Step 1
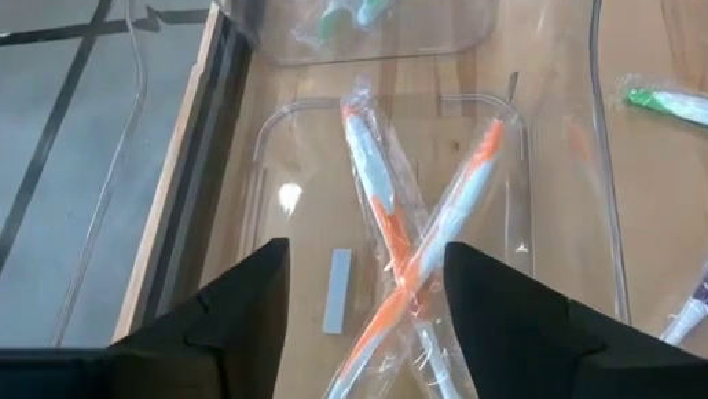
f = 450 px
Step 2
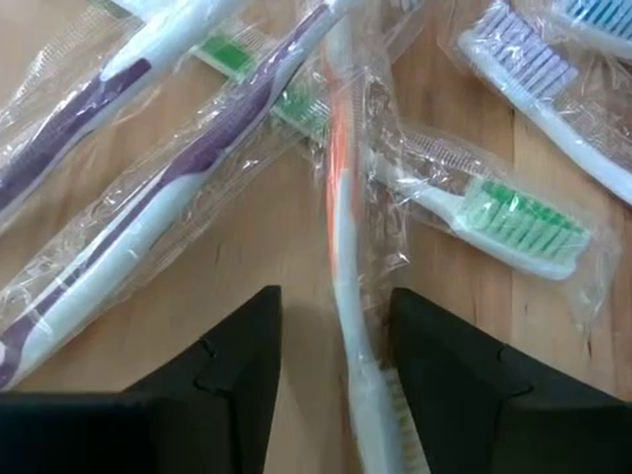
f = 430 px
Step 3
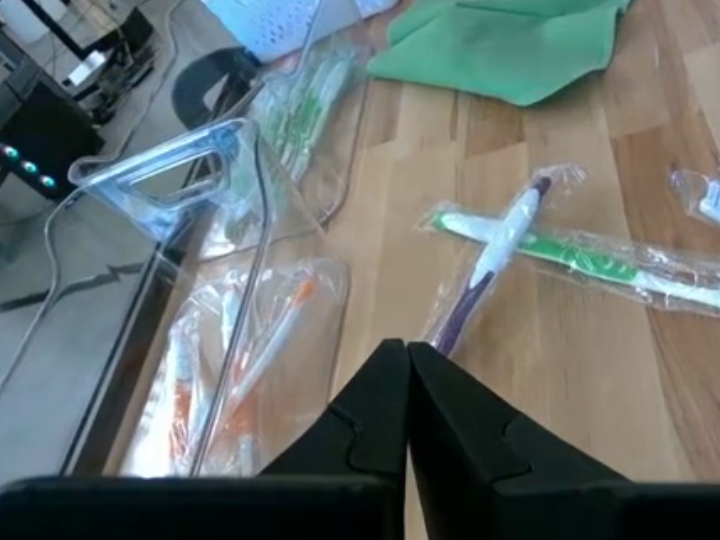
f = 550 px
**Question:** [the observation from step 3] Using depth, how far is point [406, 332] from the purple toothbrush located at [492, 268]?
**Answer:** Looks like 2.2 inches.

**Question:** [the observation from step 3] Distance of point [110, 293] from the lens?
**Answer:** Looks like 87.2 inches.

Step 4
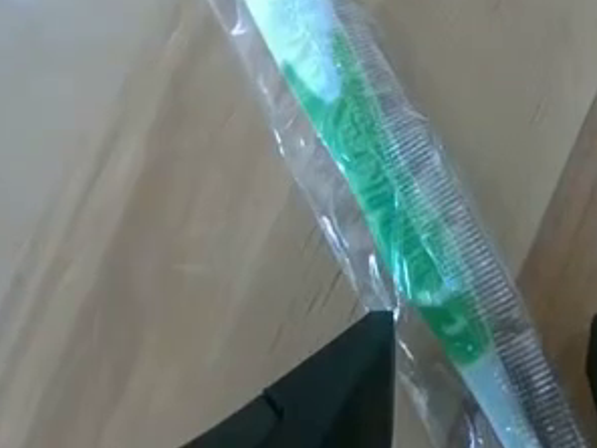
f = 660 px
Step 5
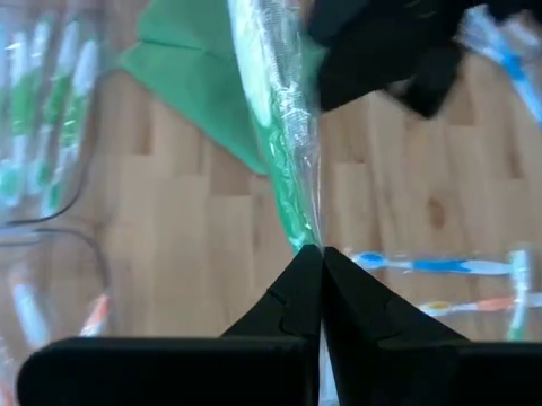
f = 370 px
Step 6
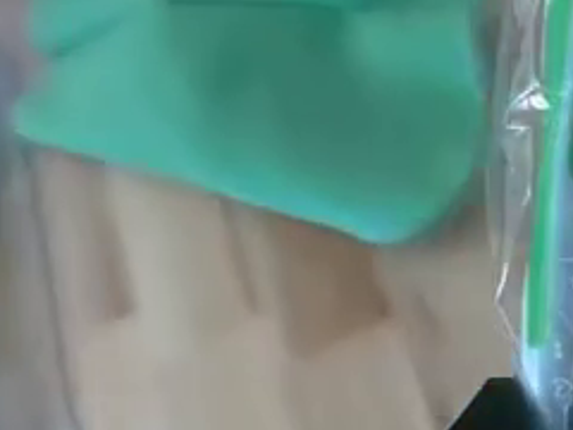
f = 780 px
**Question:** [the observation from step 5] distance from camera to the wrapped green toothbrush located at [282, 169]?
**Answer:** Close to 4.2 inches.

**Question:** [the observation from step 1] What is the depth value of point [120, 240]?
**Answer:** That's 51.8 inches.

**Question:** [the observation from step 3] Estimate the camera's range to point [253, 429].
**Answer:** 11.1 inches.

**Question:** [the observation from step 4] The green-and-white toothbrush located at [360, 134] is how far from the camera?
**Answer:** The depth is 4.0 inches.

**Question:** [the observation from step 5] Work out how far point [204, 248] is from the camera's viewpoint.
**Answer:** Around 13.5 inches.

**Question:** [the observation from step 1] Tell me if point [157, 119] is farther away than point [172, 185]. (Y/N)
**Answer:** Y

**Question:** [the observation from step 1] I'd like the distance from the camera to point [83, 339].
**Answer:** 47.6 inches.

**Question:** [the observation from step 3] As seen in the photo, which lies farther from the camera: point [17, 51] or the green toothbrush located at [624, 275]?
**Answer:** That's point [17, 51].

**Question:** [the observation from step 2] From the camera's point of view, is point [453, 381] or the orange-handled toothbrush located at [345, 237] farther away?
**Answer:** It would be the orange-handled toothbrush located at [345, 237].

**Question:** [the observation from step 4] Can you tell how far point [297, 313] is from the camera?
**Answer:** It's roughly 4.1 inches from the lens.

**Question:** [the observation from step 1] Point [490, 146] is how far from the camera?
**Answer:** That's 8.6 inches.

